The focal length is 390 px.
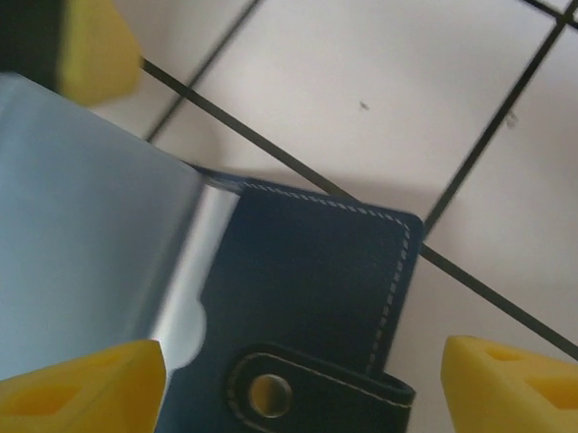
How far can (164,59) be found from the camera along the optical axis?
5.82 inches

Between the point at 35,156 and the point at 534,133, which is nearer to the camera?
the point at 35,156

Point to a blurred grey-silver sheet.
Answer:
(78, 241)

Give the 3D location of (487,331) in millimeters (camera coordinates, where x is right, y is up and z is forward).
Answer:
(65, -37, 125)

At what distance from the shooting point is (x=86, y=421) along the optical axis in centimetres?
6.2

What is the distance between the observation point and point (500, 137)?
0.440 ft

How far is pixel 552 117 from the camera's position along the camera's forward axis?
5.26 inches

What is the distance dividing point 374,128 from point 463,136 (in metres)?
0.031

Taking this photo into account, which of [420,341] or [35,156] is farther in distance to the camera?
[420,341]

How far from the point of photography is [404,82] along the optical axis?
0.458 feet

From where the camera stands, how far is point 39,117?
8.7cm

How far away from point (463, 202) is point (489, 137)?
0.083 ft

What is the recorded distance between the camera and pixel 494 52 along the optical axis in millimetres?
139

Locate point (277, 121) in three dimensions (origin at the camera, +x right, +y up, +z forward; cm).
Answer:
(-0.4, 3.4, 14.1)

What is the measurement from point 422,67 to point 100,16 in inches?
4.13

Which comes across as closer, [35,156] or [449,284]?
[35,156]

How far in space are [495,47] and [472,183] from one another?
0.052m

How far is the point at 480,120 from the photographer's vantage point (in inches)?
5.33
